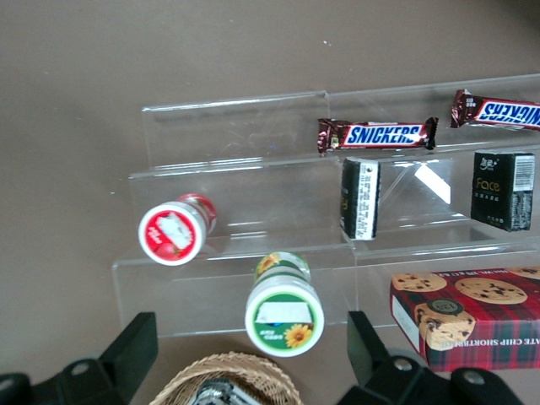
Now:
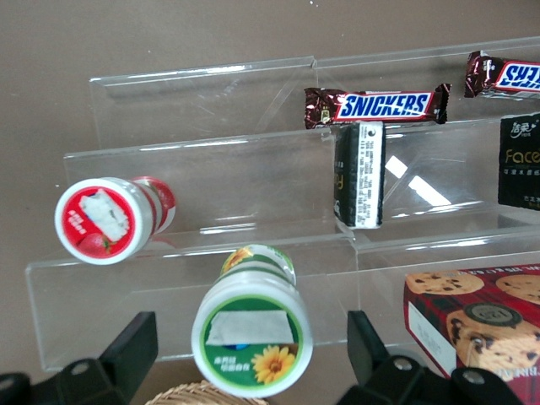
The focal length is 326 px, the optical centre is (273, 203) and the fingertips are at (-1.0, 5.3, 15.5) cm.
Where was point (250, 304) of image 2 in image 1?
[283, 297]
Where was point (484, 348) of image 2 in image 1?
[435, 328]
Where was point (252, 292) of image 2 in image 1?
[285, 290]
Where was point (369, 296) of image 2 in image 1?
[364, 288]
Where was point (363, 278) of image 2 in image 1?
[360, 273]
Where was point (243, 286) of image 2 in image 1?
[278, 286]
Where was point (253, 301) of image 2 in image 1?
[286, 296]
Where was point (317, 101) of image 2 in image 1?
[328, 130]
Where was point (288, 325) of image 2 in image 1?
[308, 311]
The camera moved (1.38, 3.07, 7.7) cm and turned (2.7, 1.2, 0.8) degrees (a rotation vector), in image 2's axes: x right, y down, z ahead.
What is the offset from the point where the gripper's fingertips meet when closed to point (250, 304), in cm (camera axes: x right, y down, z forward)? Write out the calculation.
Same point in image 1: (283, 297)
Lens distortion: small
Corrected for the turn = (283, 297) rotated by (-2.7, -1.2, -0.8) degrees = (278, 314)
Disparity in x = 278 − 250 = 28 px
Pixels from centre = 278 − 273 = 5 px
Depth = (focal length × move right − pixels from centre × move ahead) / disparity = (326 × 1.38 − 5 × 7.7) / 28 = (449.88 − 38.5) / 28 = 411.38 / 28 = 14.7 cm
Right of the camera = (x − centre x) × depth / focal length = (250 − 273) × 14.7 / 326 = -1.0 cm
Down from the camera = (y − centre y) × depth / focal length = (304 − 203) × 14.7 / 326 = 4.6 cm
Offset = (right, down, depth) − fingertips = (-1.0, 4.6, 14.7) − (-1.0, 5.3, 15.5) = (0.0, -0.7, -0.8) cm
Between the fingers? yes
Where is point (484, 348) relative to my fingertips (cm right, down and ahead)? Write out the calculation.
Same point in image 1: (435, 328)
Lens distortion: small
Corrected for the turn = (435, 328) rotated by (-2.7, -1.2, -0.8) degrees = (431, 342)
Disparity in x = 431 − 484 = -53 px
Pixels from centre = 431 − 273 = 158 px
Depth = (focal length × move right − pixels from centre × move ahead) / disparity = (326 × 1.38 − 158 × 7.7) / (-53) = (449.88 − 1216.6) / (-53) = -766.72 / (-53) = 14.5 cm
Right of the camera = (x − centre x) × depth / focal length = (484 − 273) × 14.5 / 326 = 9.4 cm
Down from the camera = (y − centre y) × depth / focal length = (348 − 203) × 14.5 / 326 = 6.4 cm
Offset = (right, down, depth) − fingertips = (9.4, 6.4, 14.5) − (-1.0, 5.3, 15.5) = (10.4, 1.1, -1.0) cm
Between the fingers? no
